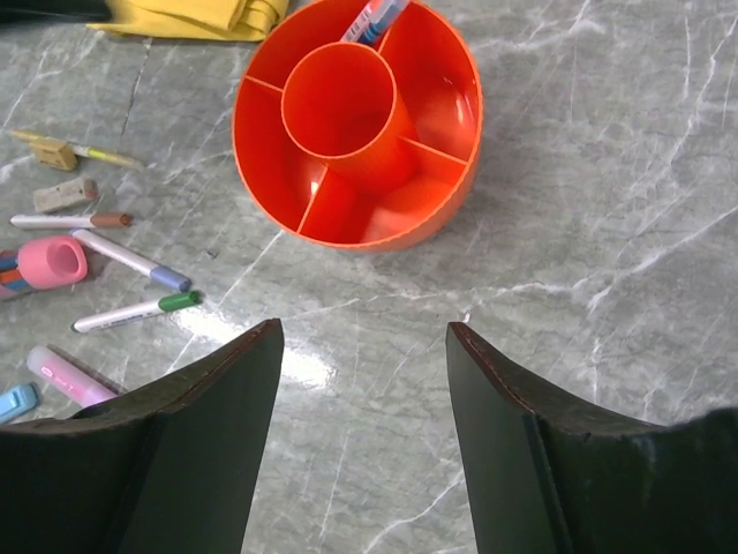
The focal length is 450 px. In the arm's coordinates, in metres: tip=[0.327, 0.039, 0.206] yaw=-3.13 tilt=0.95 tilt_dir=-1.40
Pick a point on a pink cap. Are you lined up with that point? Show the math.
Pink cap: at (52, 262)
Going straight down, the gripper lands at: (430, 313)
Offset right in the picture ≈ -0.306 m
Offset up in the picture ≈ 0.040 m
Picture right, in the arm's axes = (cos(yaw), sin(yaw)) = (cos(-3.13), sin(-3.13)) = (-1.000, -0.012)
Picture up, in the arm's axes = (-sin(yaw), cos(yaw)) = (0.012, -1.000)
Move = offset right * picture right + offset up * picture up = -0.306 * (-1.000, -0.012) + 0.040 * (0.012, -1.000) = (0.306, -0.036) m
Goal = tip + move = (0.327, 0.039) + (0.306, -0.036) = (0.633, 0.003) m
Length of the move = sqrt(0.306^2 + (-0.036)^2) = 0.308 m
Lined up (within 0.02 m)? 0.308 >= 0.02, so no
